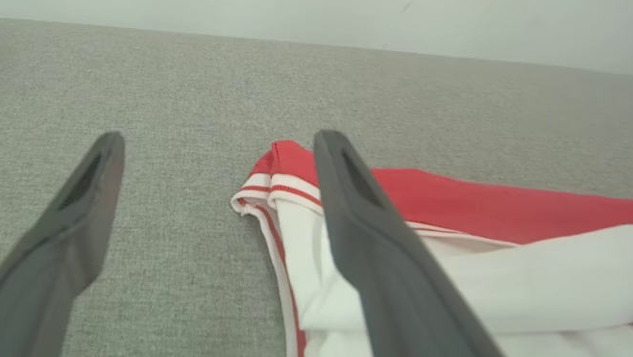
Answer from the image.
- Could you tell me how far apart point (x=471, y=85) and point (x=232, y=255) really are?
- 28.1 cm
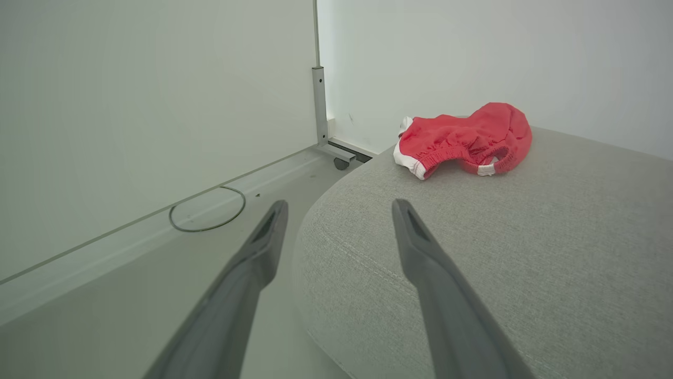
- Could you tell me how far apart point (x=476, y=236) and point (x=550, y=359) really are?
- 11.6 cm
